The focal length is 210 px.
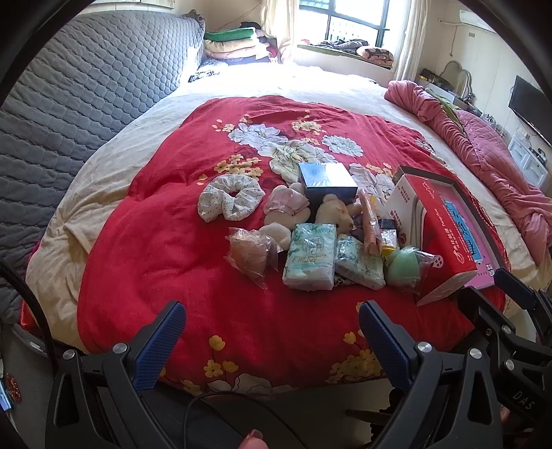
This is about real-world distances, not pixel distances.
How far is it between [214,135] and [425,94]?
3.828 feet

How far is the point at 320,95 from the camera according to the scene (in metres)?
0.77

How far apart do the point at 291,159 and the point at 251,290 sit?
0.28 meters

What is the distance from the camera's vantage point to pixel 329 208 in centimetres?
26.8

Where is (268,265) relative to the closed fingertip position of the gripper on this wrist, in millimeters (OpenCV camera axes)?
(-7, -6, 127)

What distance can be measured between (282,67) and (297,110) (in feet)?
3.75

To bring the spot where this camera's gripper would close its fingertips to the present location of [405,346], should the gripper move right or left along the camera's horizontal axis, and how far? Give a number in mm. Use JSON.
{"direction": "right", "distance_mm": 54}

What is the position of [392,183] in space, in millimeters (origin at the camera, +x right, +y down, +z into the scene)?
(263, -130, 404)

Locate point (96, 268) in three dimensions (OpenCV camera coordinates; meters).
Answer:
(-0.248, 0.037, 0.217)

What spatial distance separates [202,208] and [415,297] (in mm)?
337

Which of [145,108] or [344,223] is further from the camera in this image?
[145,108]

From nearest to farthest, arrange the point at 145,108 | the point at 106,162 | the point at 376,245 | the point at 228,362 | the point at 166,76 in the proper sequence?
the point at 228,362 < the point at 376,245 < the point at 106,162 < the point at 145,108 < the point at 166,76

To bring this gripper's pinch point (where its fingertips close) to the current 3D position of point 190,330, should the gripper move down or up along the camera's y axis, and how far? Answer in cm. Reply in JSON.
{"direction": "down", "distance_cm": 6.3}

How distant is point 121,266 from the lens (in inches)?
9.18

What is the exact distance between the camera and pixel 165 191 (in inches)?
13.37

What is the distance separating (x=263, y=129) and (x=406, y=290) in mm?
495

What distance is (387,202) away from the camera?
324mm

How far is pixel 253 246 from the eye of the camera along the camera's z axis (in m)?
0.23

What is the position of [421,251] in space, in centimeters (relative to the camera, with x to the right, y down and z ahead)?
(18.1, 1.2, 21.6)

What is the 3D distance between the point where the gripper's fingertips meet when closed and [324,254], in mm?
108

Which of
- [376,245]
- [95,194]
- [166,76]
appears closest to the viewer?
[376,245]

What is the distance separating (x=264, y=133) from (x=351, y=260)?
0.41 meters

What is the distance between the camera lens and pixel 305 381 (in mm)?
221

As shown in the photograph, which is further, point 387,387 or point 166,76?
point 166,76

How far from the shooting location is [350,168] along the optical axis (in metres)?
0.40

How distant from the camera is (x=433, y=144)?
0.63 metres

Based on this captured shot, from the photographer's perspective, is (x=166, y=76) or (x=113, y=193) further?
(x=166, y=76)
